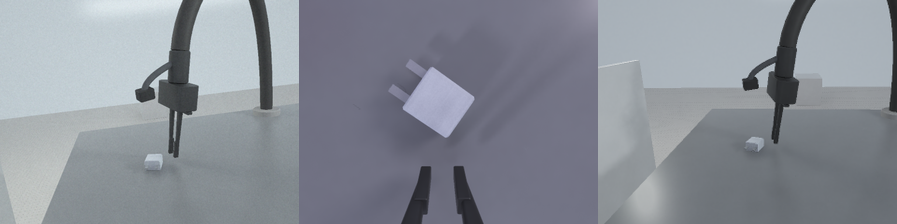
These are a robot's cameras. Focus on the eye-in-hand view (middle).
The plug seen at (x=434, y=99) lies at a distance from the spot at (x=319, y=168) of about four inches.
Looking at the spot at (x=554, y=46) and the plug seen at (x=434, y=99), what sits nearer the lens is the plug seen at (x=434, y=99).
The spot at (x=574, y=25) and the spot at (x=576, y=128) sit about three inches from each other.
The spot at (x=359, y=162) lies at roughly six inches from the camera.
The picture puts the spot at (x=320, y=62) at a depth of six inches.
